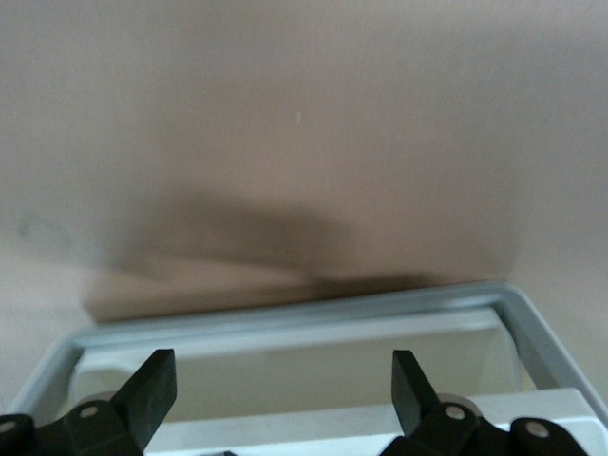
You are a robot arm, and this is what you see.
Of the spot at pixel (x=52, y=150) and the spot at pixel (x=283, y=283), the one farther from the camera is the spot at pixel (x=283, y=283).
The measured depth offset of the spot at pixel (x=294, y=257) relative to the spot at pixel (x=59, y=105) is five centimetres.
